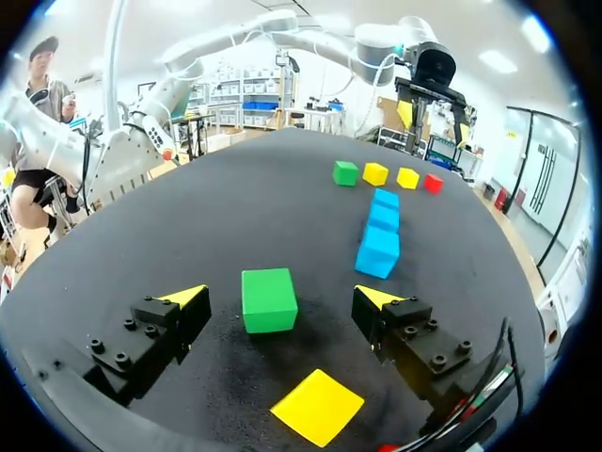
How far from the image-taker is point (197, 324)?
0.277 feet

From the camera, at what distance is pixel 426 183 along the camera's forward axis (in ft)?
1.094

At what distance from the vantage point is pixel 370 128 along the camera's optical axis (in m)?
3.520

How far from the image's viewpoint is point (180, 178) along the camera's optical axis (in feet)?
0.942

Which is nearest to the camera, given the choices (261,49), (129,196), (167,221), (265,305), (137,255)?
(265,305)

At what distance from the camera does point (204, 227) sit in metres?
0.192

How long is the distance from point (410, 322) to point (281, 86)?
4.613 meters

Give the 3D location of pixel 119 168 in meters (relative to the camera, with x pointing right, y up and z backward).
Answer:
(-0.459, 0.139, -0.387)

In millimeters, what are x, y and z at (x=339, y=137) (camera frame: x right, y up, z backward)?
(174, 275, -616)

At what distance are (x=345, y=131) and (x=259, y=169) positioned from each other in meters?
4.058

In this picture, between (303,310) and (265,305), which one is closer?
(265,305)

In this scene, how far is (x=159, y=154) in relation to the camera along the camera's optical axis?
0.495m

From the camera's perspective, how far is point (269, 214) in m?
0.221

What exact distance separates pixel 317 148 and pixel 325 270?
38.2cm

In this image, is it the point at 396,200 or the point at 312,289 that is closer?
the point at 312,289

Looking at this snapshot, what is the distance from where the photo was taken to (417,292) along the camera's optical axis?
0.456 ft

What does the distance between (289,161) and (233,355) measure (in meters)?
0.338

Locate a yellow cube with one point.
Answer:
(317,408)
